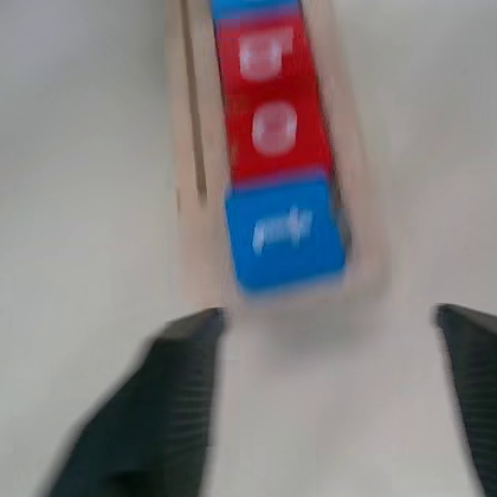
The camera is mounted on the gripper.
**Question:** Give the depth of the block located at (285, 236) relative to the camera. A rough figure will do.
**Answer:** 12 cm

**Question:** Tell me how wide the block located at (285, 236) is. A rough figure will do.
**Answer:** 3 cm

